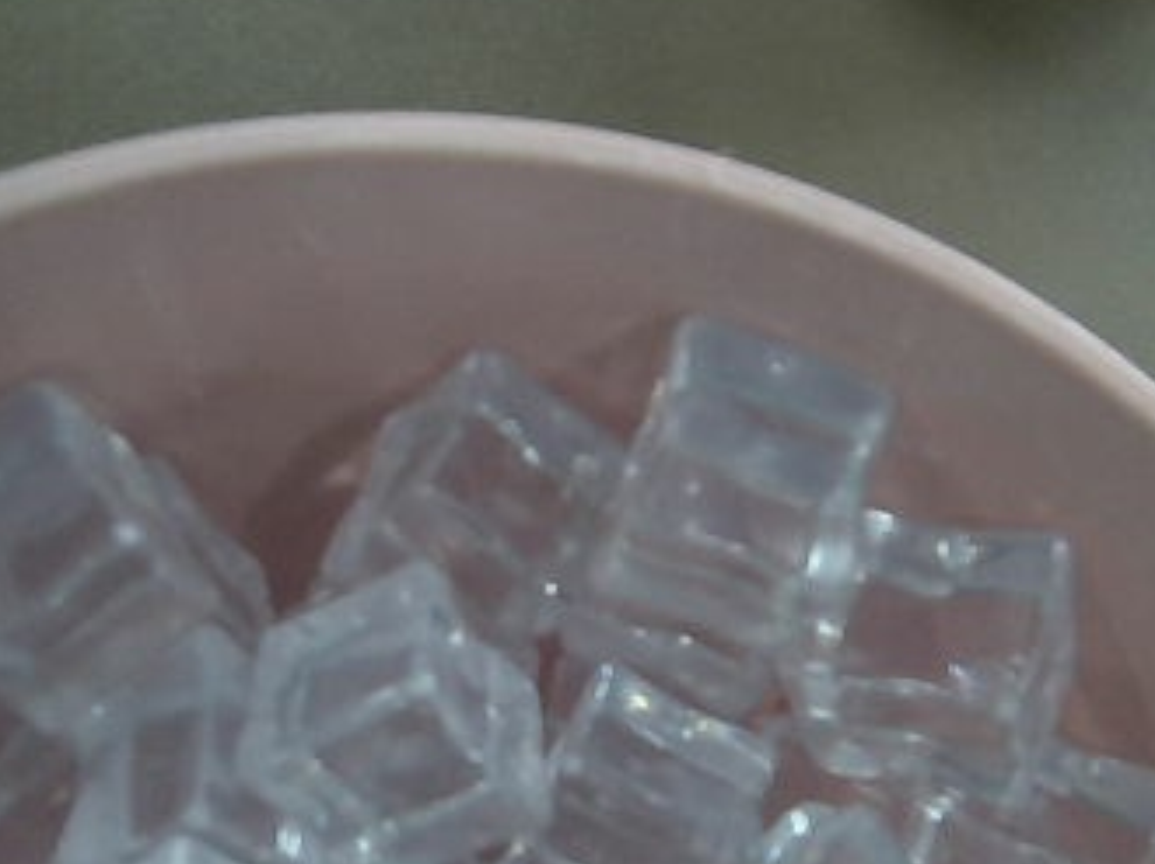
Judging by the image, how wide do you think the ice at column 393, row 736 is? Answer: I'd estimate 28 millimetres.
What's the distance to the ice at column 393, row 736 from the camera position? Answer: Approximately 160 millimetres.
